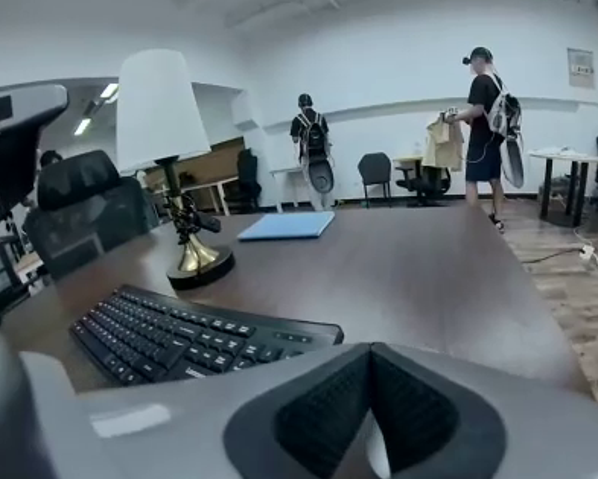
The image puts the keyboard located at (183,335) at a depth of 0.8 feet.
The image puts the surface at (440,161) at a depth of 6.5 feet.
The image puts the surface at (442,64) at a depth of 7.2 feet.
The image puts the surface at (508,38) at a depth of 5.1 feet.
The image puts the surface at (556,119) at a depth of 5.4 feet.
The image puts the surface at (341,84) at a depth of 9.9 feet.
